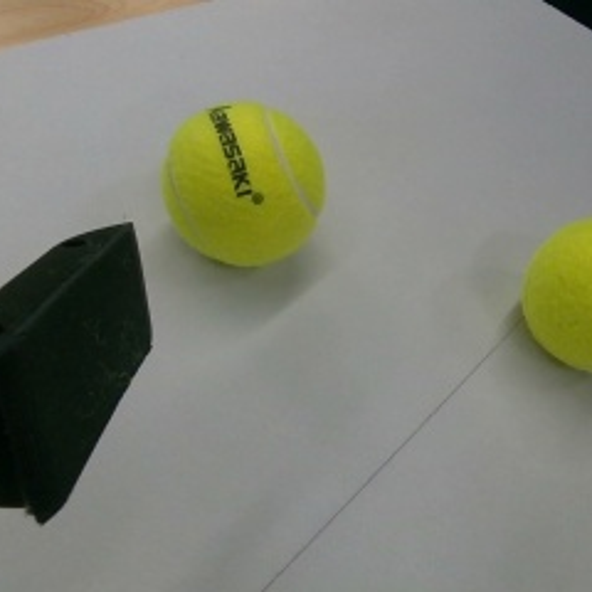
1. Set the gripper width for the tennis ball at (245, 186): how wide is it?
6.1 centimeters
